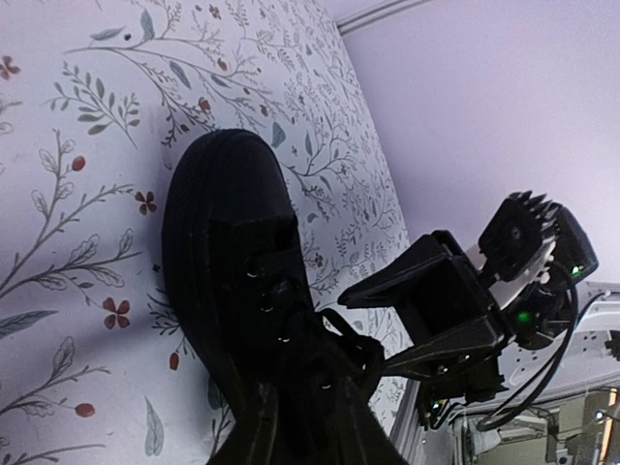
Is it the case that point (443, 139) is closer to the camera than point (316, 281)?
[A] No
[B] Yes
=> A
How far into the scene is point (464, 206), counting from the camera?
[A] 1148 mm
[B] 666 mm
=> B
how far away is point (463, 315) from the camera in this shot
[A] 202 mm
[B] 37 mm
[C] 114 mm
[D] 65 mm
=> A
